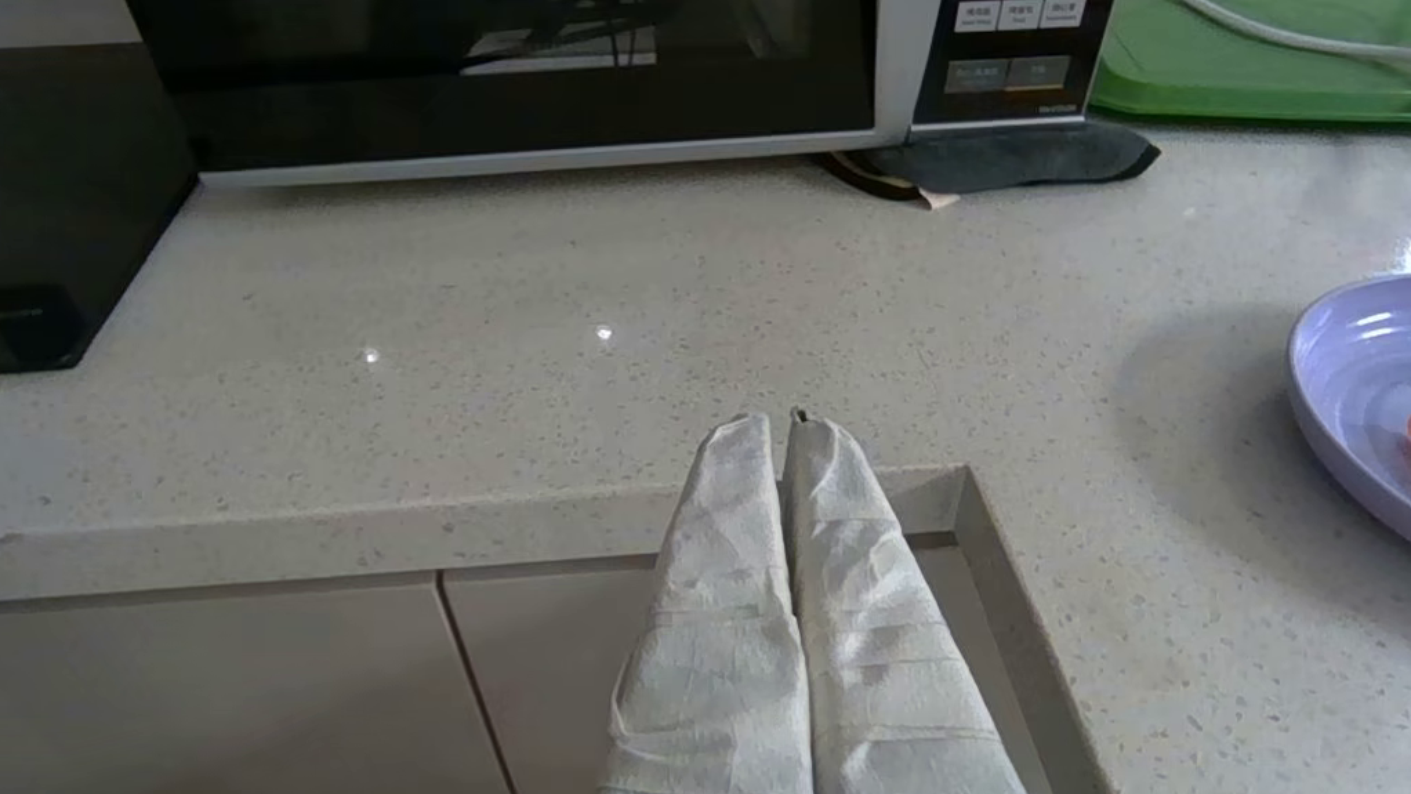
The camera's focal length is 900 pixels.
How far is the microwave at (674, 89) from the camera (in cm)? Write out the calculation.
True size ≈ 49.0 cm
Opposite edges: (166, 89), (1088, 89)
Size in the image = 1088 − 166 = 922 px
Distance from the camera = focal length × true size / size in the image = 900 × 49.0 / 922 = 47.8 cm
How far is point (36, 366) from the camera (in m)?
0.399
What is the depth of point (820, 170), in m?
0.544
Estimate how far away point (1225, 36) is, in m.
0.635
